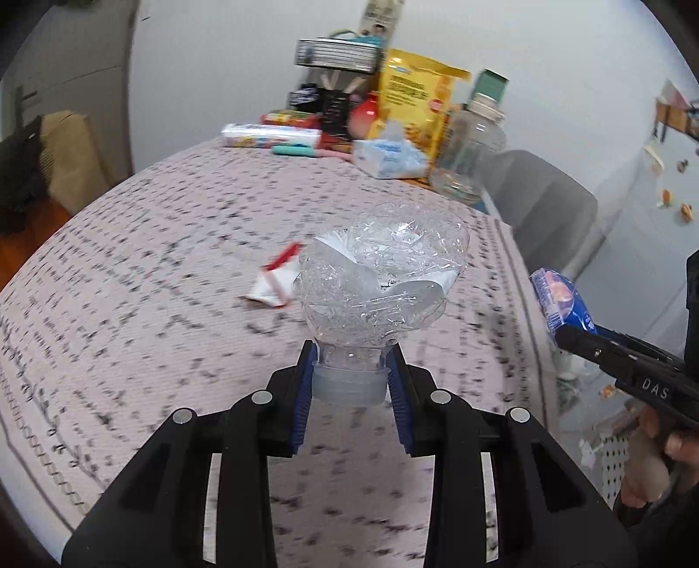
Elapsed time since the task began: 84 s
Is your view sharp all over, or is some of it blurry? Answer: Some of it is blurry, with the tablecloth pattern and background looking soft.
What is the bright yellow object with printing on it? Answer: A food packet or bag
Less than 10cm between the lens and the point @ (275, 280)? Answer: No.
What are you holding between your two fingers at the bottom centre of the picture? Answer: A crumpled clear plastic bottle
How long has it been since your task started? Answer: 84 seconds
